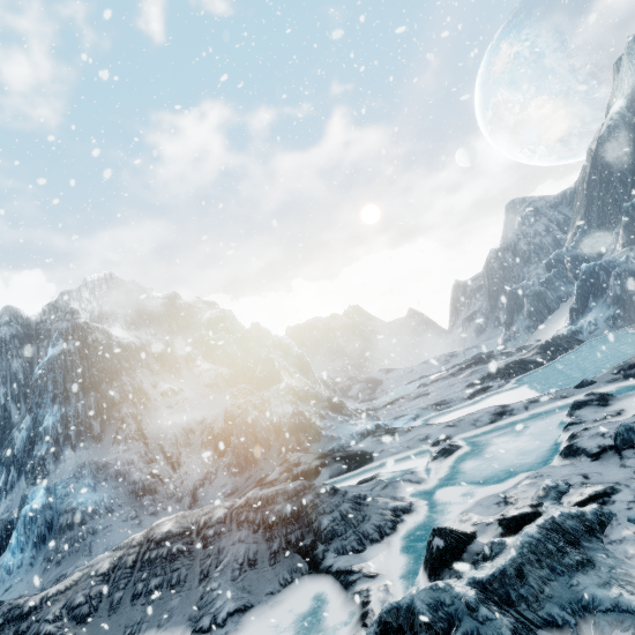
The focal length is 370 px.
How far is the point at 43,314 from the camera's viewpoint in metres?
45.1

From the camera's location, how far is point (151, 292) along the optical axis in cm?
5227

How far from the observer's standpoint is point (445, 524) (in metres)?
8.44

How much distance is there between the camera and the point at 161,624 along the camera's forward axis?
330 inches

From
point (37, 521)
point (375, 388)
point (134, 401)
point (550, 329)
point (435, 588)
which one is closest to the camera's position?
point (435, 588)

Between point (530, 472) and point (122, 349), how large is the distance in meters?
37.4

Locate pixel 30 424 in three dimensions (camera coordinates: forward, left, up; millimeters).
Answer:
(29111, 23006, -8531)

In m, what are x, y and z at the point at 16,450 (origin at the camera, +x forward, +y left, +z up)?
(27.64, 22.86, -10.10)

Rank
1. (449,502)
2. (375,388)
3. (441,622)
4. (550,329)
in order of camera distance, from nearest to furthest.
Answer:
(441,622) < (449,502) < (550,329) < (375,388)

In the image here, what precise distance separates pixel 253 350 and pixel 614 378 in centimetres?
3512

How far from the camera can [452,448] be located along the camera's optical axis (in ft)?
44.6

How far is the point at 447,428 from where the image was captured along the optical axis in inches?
649

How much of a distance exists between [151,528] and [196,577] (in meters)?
3.40

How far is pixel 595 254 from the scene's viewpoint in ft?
158

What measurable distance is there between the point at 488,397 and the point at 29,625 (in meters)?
22.0

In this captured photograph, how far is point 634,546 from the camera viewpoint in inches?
212

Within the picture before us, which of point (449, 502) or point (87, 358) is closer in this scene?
point (449, 502)

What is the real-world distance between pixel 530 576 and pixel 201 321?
153 feet

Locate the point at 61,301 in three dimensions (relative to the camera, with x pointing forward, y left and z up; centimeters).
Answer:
(4530, 3223, 196)

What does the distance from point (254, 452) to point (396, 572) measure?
17300 mm

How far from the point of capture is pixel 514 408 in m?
15.9

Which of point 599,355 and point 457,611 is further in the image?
point 599,355

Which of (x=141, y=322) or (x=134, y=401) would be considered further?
(x=141, y=322)
